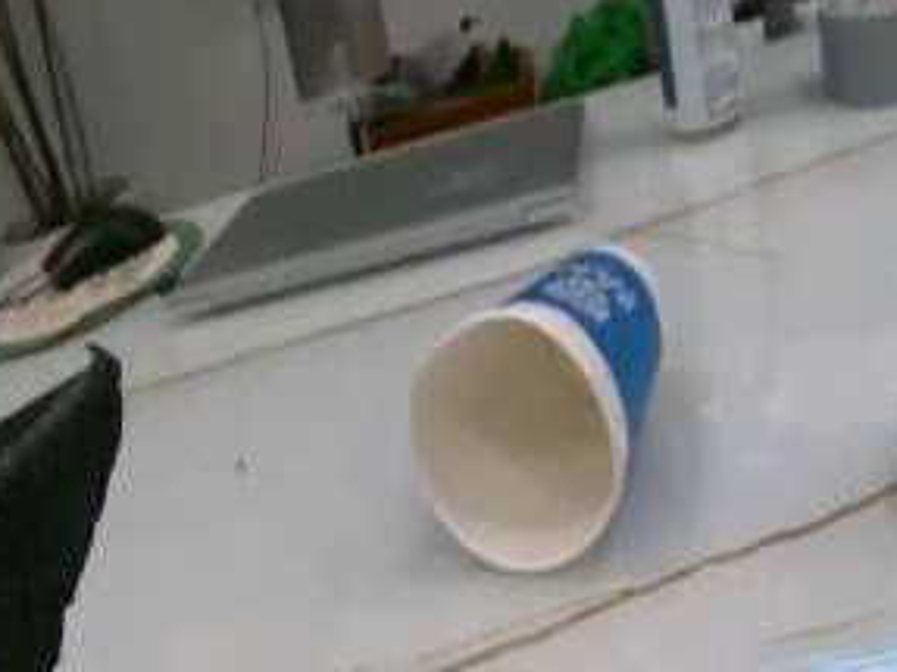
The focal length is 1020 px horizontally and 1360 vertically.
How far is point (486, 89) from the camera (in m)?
2.278
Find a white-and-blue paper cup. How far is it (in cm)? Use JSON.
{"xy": [532, 395], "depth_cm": 40.8}
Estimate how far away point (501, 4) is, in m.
2.490
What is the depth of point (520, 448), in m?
0.421
